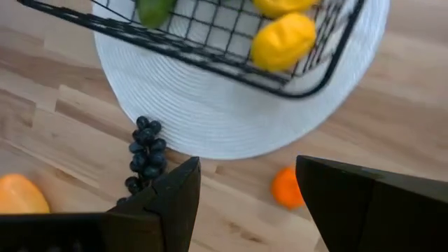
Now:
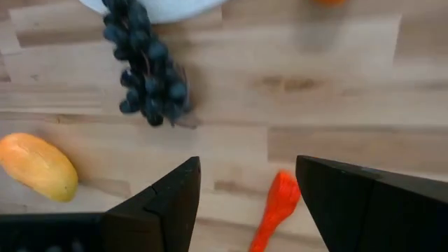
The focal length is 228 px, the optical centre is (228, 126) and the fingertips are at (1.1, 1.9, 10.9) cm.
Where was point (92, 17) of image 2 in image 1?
[126, 123]
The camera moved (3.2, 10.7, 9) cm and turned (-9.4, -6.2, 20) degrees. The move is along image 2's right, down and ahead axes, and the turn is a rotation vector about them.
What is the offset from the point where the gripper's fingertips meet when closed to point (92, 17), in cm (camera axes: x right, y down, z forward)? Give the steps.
In image 1: (126, 123)
Lens distortion: small
With the camera's turn undone = (126, 123) rotated by (9.4, 6.2, -20) degrees = (152, 117)
Parallax in y = 117 - 17 = 100 px
Pixels from centre = 117 - 126 = -9 px
Depth = (focal length * move down - pixels from centre * move ahead) / parallax = (228 * 10.7 - (-9) * 9) / 100 = (2439.6 - (-81)) / 100 = 2520.6 / 100 = 25.2 cm
Right of the camera ≈ -15.2 cm
Down from the camera ≈ -12.3 cm
Offset = (right, down, depth) - fingertips = (-15.2, -12.3, 25.2) - (1.1, 1.9, 10.9) = (-16.3, -14.2, 14.3) cm
Between the fingers? no
